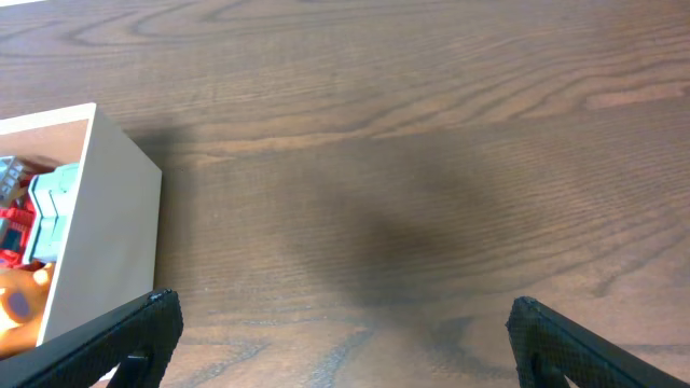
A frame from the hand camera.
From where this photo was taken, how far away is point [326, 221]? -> Point [326, 221] sits about 0.316 m away.
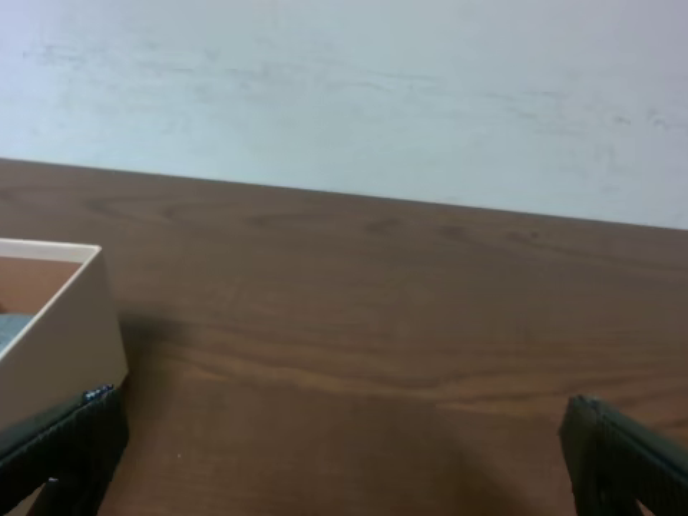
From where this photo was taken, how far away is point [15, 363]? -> Point [15, 363] sits about 0.193 m away.
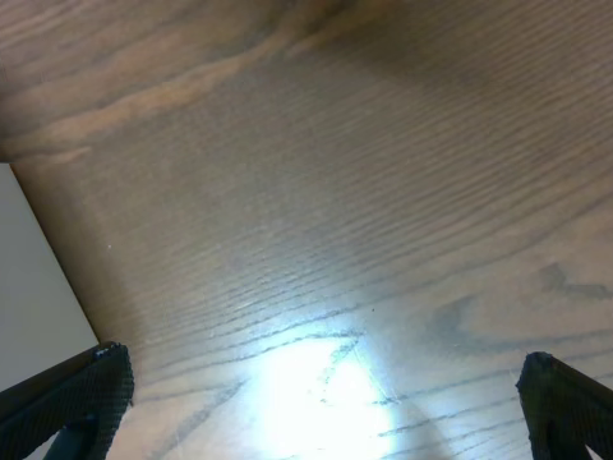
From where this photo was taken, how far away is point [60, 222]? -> Point [60, 222] sits about 0.281 m away.
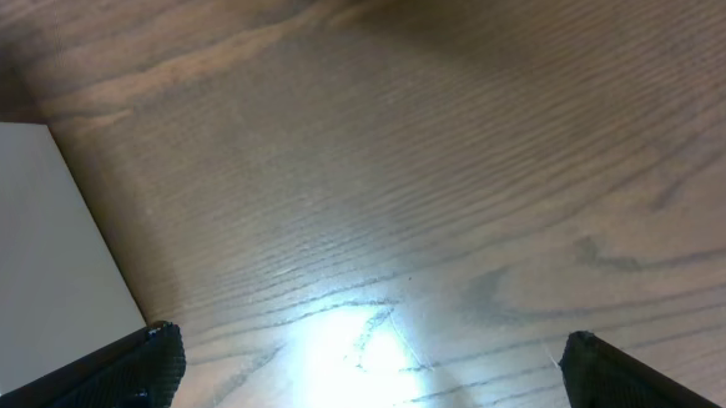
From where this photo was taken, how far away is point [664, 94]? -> Point [664, 94] sits about 0.239 m away.
